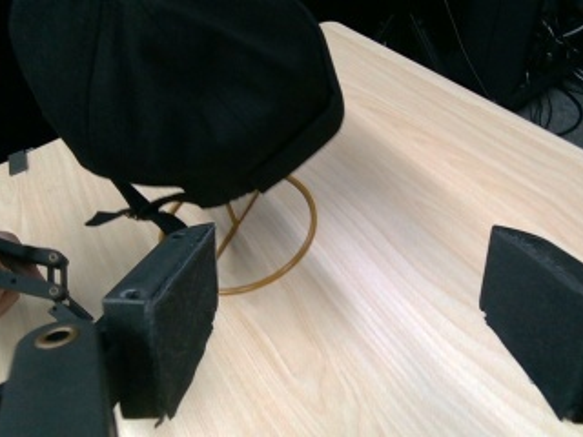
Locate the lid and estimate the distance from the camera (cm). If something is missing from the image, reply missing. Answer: missing
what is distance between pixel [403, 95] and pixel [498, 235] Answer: 45 centimeters
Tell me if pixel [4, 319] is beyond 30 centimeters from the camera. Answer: yes
